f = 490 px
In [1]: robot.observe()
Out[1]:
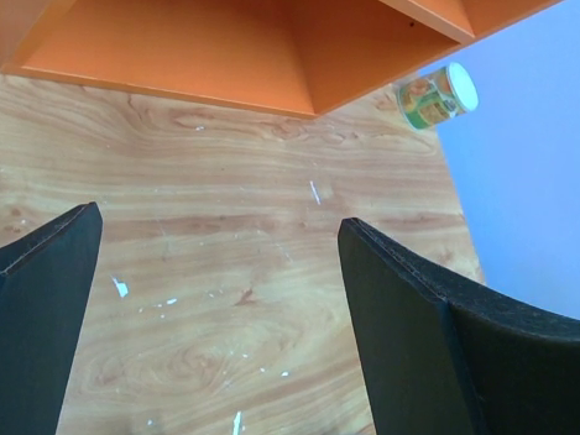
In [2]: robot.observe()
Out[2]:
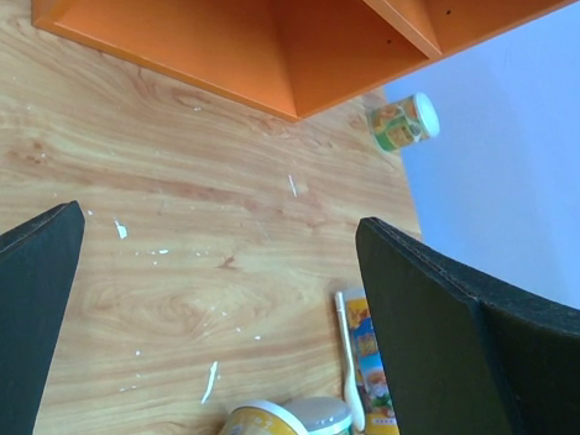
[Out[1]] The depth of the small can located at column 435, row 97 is 69 cm.
